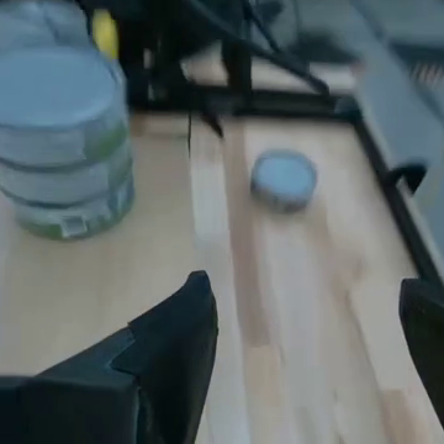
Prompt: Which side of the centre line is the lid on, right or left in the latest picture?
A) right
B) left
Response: B

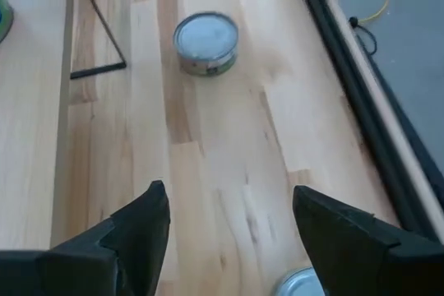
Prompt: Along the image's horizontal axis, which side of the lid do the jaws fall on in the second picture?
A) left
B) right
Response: A

